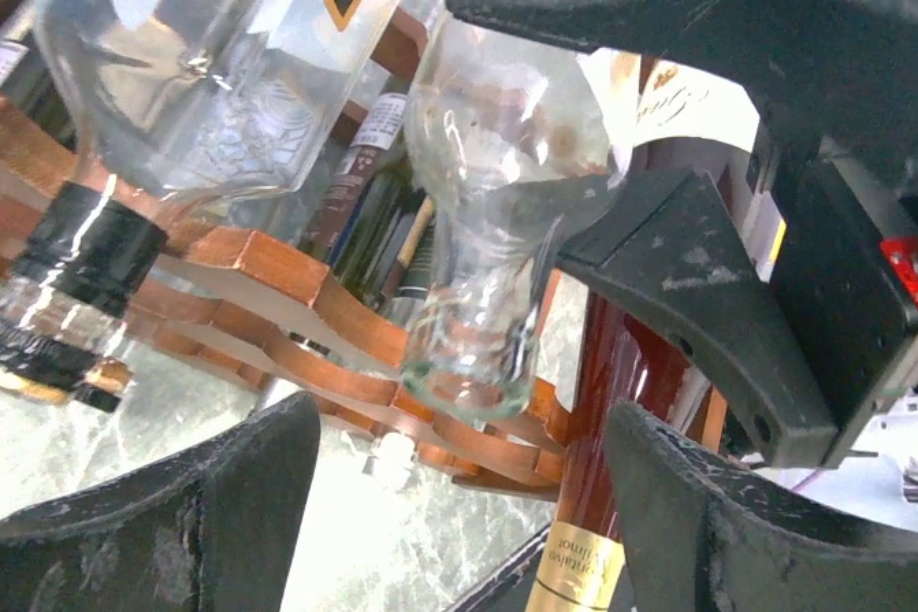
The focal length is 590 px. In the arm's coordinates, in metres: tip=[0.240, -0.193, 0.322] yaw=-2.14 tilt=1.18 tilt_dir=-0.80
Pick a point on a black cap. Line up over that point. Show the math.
Black cap: pixel (93, 243)
Where the gripper would land: (461, 401)
Offset right in the image ~ -0.088 m
Offset up in the image ~ 0.041 m
Image right, in the arm's axes = (cos(yaw), sin(yaw)) = (cos(-2.14), sin(-2.14)) = (-0.539, -0.842)
Image up, in the arm's axes = (-sin(yaw), cos(yaw)) = (0.842, -0.539)
Move = offset right * image right + offset up * image up = -0.088 * (-0.539, -0.842) + 0.041 * (0.842, -0.539) = (0.082, 0.052) m
Target = tip + move = (0.240, -0.193) + (0.082, 0.052) = (0.322, -0.141) m
Length of the move = sqrt(0.082**2 + 0.052**2) = 0.097 m
Lined up before moving (within 0.02 m)? 0.097 >= 0.02, so no
